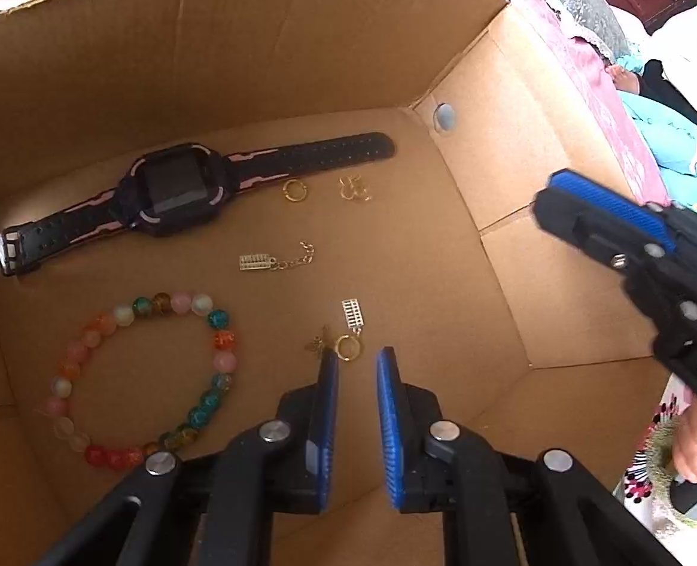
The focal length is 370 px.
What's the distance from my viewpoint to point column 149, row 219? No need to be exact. 141 millimeters
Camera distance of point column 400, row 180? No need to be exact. 218 millimeters
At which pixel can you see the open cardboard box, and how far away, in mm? column 233, row 51, 125 millimeters
